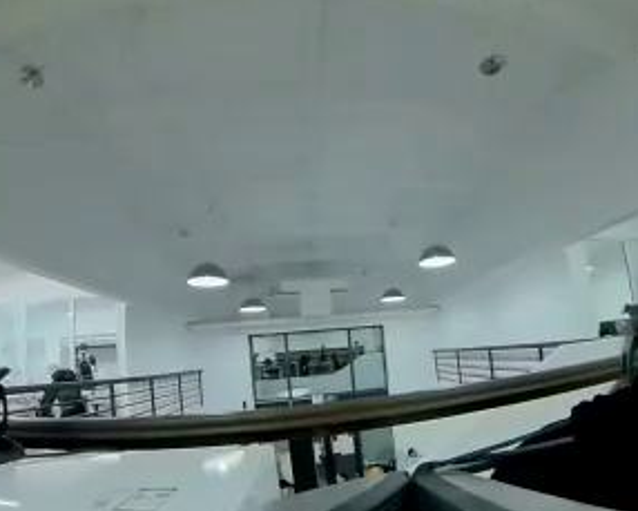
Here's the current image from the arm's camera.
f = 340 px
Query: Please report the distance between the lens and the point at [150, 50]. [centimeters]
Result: 242 centimetres
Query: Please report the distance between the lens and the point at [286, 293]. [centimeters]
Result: 627 centimetres
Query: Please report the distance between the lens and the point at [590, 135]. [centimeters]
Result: 259 centimetres
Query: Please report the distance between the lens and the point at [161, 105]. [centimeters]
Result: 292 centimetres
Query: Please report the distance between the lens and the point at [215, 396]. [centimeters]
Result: 618 centimetres
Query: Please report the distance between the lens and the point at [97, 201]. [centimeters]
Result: 363 centimetres
